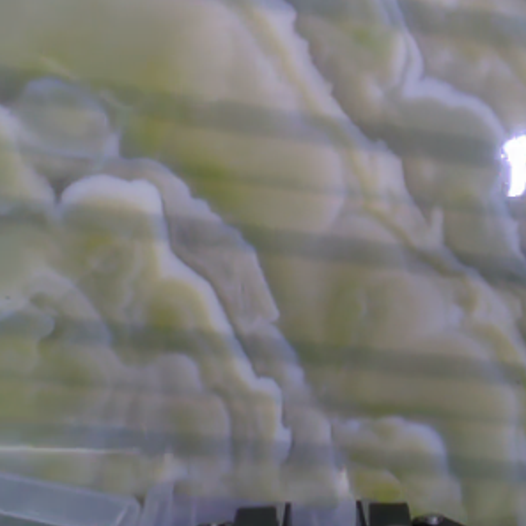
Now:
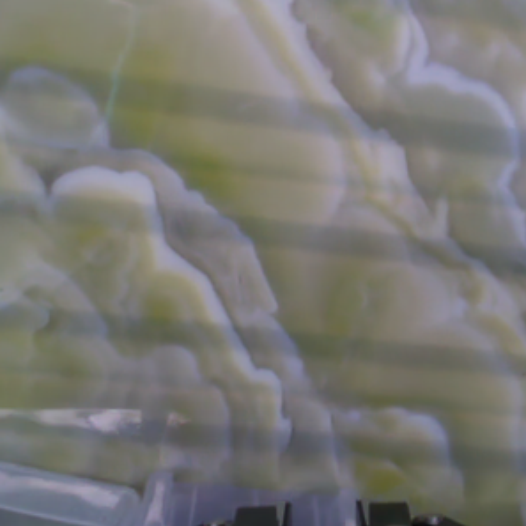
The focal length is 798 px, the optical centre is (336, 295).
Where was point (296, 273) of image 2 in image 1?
[297, 281]
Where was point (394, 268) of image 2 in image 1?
[391, 276]
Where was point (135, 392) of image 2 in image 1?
[137, 401]
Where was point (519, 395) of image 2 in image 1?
[514, 404]
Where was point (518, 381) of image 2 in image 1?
[512, 390]
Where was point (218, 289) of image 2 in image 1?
[221, 297]
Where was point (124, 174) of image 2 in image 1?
[133, 183]
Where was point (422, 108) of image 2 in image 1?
[418, 121]
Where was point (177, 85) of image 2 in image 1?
[186, 98]
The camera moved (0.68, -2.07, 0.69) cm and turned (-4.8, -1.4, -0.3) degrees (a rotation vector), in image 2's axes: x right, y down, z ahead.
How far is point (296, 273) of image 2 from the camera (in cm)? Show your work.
Match in image 1: (297, 281)
Lens distortion: small
Without the rotation = (297, 281) rotated by (4.8, 1.4, 0.3) degrees = (317, 214)
Parallax in y = 214 − 273 = -59 px
Pixels from centre = 214 − 295 = -81 px
Depth = (focal length × move down − pixels from centre × move ahead) ÷ parallax = (798 × (-2.07) − (-81) × 0.69) ÷ (-59) = (-1651.86 − (-55.89)) ÷ (-59) = -1595.97 ÷ (-59) = 27.1 cm
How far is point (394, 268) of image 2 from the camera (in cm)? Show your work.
Match in image 1: (391, 276)
Lens distortion: small
Without the rotation = (391, 276) rotated by (4.8, 1.4, 0.3) degrees = (411, 209)
Parallax in y = 209 − 268 = -59 px
Pixels from centre = 209 − 295 = -86 px
Depth = (focal length × move down − pixels from centre × move ahead) ÷ parallax = (798 × (-2.07) − (-86) × 0.69) ÷ (-59) = (-1651.86 − (-59.34)) ÷ (-59) = -1592.52 ÷ (-59) = 27.0 cm
